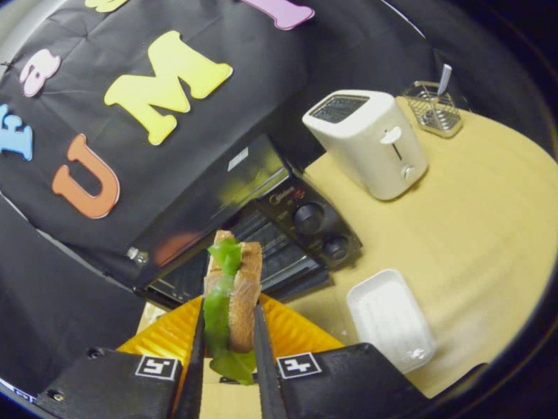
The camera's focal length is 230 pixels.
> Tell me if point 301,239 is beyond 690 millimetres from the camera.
no
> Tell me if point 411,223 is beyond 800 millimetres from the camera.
no
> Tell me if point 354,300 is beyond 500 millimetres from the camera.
no
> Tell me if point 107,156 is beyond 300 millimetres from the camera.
yes
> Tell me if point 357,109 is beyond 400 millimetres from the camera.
no
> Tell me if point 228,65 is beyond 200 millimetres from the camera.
yes
